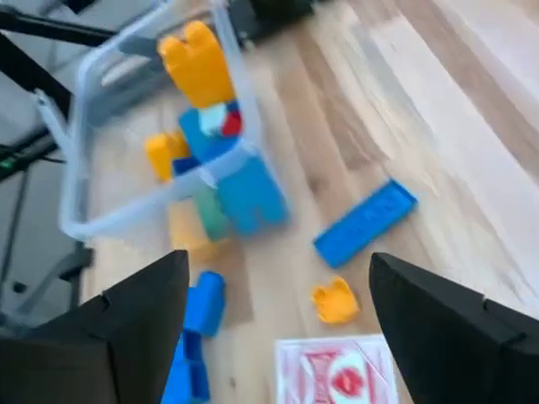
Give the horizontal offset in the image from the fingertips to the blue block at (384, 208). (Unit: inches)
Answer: For the blue block at (384, 208): 5 in right.
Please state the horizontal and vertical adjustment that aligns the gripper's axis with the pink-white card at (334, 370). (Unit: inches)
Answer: Shift 2 in right and 6 in down.
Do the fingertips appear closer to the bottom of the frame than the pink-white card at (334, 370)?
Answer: No.
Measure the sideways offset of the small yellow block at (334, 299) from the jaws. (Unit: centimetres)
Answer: Close to 6 cm right.
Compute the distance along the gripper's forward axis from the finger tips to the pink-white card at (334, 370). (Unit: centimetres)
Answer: Around 12 cm forward.
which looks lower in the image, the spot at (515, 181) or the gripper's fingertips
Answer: The gripper's fingertips are lower in the image.
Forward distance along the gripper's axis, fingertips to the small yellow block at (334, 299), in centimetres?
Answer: That'd be 17 cm.
